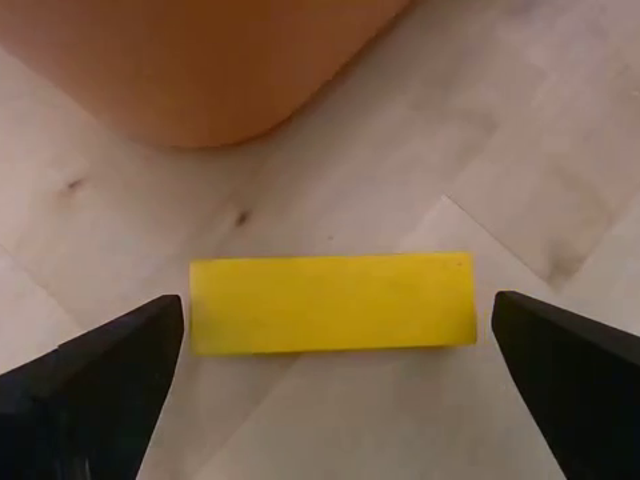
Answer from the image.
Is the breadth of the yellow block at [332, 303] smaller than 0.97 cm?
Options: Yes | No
No
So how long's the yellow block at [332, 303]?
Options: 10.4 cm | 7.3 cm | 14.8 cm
7.3 cm
